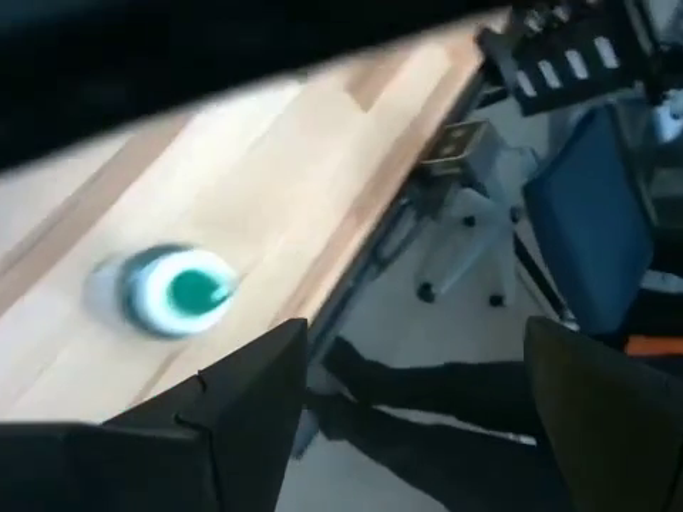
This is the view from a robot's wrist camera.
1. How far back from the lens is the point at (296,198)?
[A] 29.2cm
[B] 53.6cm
[A] 29.2cm
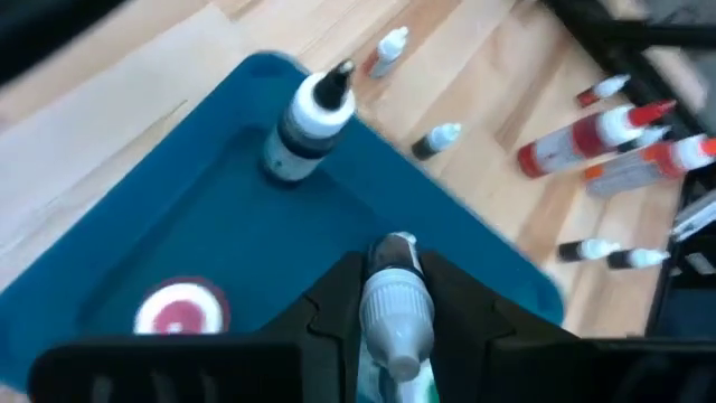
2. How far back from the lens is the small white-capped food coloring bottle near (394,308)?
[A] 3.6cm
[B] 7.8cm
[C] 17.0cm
[B] 7.8cm
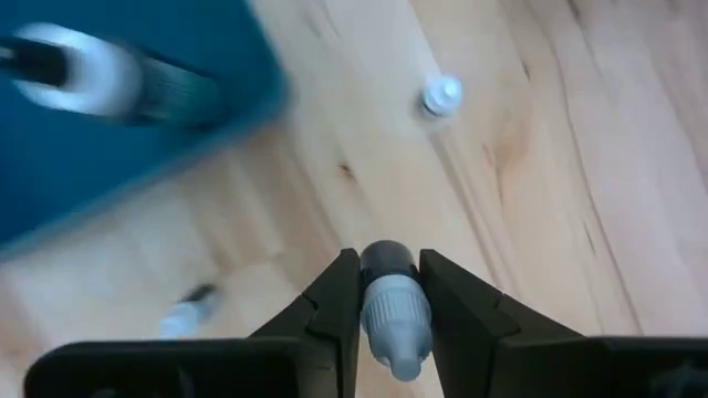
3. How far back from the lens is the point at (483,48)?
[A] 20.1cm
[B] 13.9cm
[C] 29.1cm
[A] 20.1cm
